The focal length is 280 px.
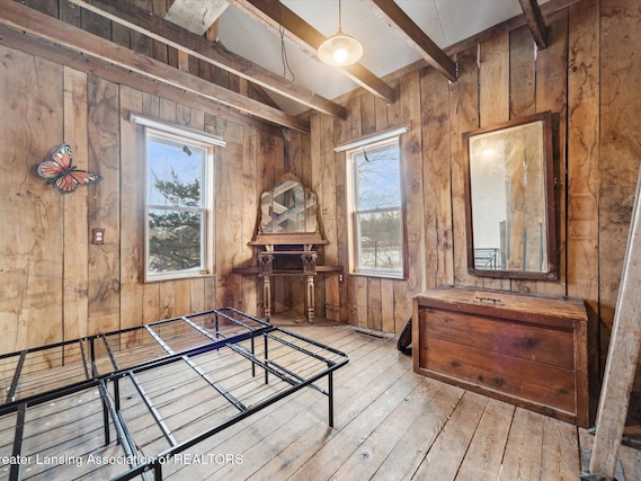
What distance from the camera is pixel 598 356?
1.98 metres

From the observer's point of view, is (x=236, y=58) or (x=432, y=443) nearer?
(x=432, y=443)

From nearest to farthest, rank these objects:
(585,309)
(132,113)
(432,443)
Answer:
1. (432,443)
2. (585,309)
3. (132,113)

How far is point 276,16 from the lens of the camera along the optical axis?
182 cm

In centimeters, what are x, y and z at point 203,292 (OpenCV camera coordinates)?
(-131, 57, 307)

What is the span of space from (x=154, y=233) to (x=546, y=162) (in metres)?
3.44

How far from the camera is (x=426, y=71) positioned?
107 inches

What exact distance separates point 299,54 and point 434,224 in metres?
2.27

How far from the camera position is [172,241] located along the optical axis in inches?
115

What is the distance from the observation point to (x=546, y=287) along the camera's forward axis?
7.08ft

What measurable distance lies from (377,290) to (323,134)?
203cm

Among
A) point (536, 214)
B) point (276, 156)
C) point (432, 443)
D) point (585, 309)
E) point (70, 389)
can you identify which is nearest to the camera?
point (70, 389)

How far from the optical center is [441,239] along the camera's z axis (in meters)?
2.66

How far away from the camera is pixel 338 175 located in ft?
11.3

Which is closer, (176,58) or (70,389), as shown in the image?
(70,389)

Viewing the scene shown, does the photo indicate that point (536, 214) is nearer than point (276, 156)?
Yes

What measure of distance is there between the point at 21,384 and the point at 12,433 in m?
0.57

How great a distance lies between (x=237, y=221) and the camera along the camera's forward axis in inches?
134

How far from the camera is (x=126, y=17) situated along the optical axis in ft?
5.96

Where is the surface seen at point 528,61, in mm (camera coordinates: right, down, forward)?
(1602, -1382, 2206)

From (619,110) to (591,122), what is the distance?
13 cm

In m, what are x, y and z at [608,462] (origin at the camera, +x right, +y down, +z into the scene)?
(1.22, 0.94, 1.23)

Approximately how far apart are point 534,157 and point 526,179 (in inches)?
6.7
